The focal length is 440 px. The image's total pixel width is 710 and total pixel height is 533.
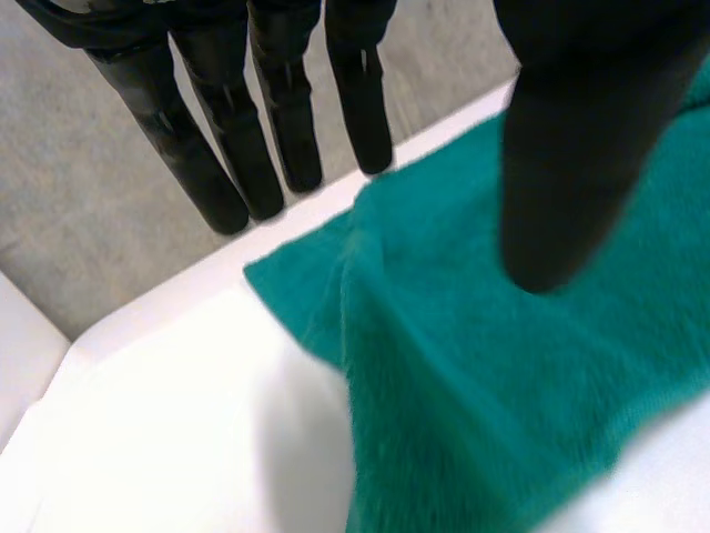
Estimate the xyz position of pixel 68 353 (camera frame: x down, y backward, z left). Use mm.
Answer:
(107, -551, 367)

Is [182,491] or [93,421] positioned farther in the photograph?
[93,421]

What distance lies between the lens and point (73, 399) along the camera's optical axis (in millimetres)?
413

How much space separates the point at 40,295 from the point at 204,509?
20.83 inches

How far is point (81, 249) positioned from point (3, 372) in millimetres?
196

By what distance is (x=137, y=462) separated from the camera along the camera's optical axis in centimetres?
28.3

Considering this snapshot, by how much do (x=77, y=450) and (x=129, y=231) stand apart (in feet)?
1.18

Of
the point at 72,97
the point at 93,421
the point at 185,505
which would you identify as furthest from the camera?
the point at 72,97

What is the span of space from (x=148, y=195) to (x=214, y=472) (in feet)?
1.55

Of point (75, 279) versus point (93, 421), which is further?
point (75, 279)

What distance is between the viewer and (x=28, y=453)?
1.204 ft

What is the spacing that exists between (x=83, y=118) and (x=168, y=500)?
0.49 meters

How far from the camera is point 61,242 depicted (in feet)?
1.93

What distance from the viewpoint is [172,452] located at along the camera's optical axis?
0.896 feet

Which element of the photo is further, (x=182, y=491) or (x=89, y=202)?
(x=89, y=202)

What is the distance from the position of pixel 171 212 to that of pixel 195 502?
18.96 inches

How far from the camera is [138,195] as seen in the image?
0.60 m

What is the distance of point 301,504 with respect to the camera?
198 mm

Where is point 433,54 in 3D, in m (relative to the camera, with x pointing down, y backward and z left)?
(-0.301, -0.605, -0.108)

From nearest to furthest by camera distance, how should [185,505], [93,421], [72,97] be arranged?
[185,505]
[93,421]
[72,97]

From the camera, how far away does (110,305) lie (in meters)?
0.64

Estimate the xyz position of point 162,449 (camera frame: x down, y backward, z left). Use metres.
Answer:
(0.116, -0.281, 0.126)

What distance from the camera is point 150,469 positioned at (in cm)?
27.1
